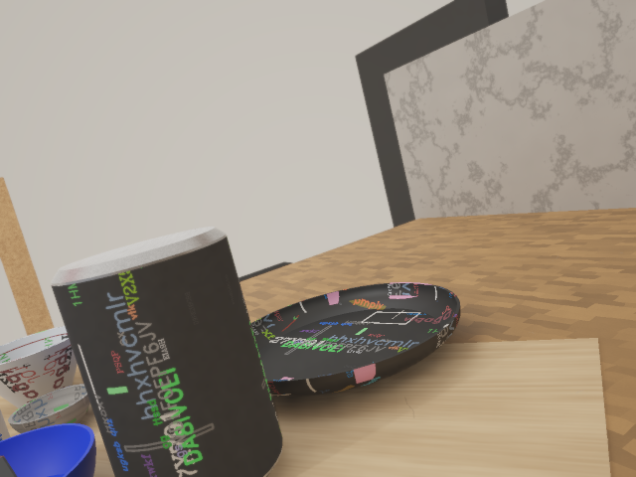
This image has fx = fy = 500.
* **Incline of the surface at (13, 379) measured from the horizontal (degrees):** 63°
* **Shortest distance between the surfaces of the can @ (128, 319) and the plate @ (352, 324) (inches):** 0.4 in
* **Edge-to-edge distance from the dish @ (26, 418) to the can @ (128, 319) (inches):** 3.8 in
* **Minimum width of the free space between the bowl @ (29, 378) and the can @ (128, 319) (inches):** 6.3 in
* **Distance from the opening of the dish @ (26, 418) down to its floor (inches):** 0.5 in
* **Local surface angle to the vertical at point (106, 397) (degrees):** 0°
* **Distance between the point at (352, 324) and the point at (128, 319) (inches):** 8.4 in
